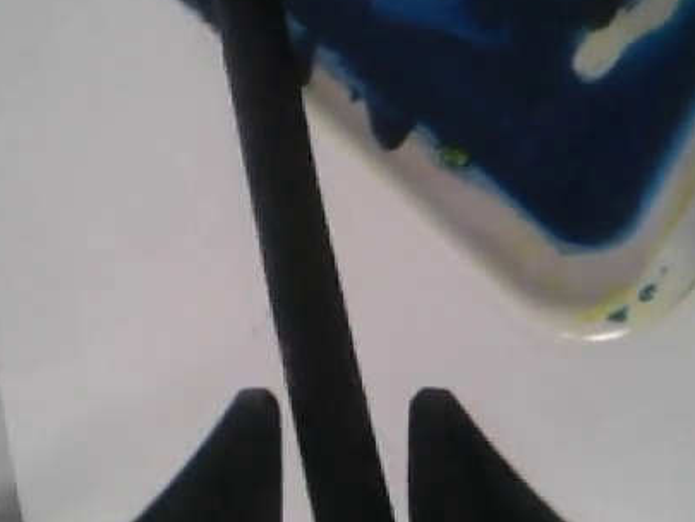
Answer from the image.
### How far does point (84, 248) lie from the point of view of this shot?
Depth: 43.7cm.

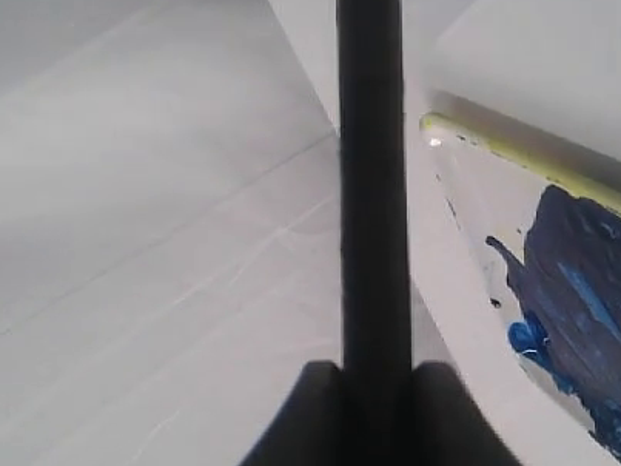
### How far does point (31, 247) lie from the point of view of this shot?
Depth: 65.2cm.

